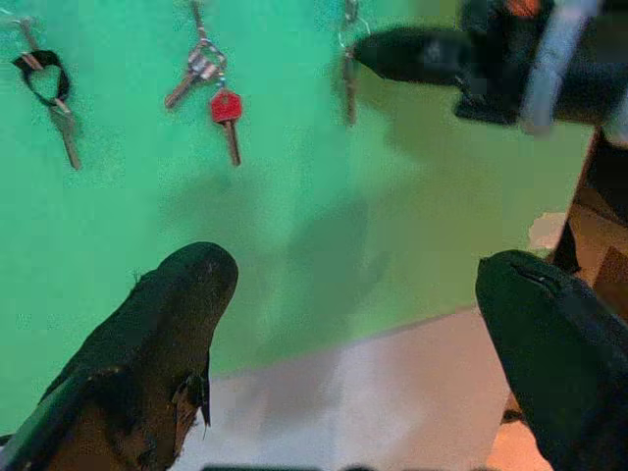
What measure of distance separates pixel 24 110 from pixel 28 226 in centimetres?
7.4

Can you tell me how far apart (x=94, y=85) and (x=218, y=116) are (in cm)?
6.8

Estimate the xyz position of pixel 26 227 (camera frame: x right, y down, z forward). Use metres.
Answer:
(-0.184, -0.006, 0.248)

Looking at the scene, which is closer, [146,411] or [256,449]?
[146,411]

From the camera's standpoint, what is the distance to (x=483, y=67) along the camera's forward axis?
0.183 meters

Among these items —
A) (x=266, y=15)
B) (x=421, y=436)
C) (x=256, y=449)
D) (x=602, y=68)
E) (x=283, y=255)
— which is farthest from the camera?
(x=421, y=436)

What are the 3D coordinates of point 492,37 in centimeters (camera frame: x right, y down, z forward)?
(7.7, -8.8, 17.5)

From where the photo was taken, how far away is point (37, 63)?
199 millimetres

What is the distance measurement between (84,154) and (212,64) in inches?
3.69

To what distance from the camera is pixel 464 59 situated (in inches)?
7.41

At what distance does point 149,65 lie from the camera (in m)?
0.220

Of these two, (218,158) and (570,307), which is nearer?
(570,307)

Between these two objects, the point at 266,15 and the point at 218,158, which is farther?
the point at 218,158

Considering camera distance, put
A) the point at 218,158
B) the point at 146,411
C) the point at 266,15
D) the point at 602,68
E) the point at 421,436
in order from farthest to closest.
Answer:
the point at 421,436
the point at 218,158
the point at 266,15
the point at 602,68
the point at 146,411

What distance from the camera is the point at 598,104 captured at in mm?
164

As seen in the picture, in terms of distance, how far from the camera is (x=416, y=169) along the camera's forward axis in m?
0.307

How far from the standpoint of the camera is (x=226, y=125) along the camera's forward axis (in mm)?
245

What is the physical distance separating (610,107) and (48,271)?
1.085 feet

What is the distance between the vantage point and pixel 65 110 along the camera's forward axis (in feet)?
0.703

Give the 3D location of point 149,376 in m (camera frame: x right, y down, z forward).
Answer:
(-0.027, 0.022, 0.063)

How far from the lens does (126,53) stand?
0.215 m

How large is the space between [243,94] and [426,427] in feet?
1.640

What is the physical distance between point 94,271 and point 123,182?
73mm
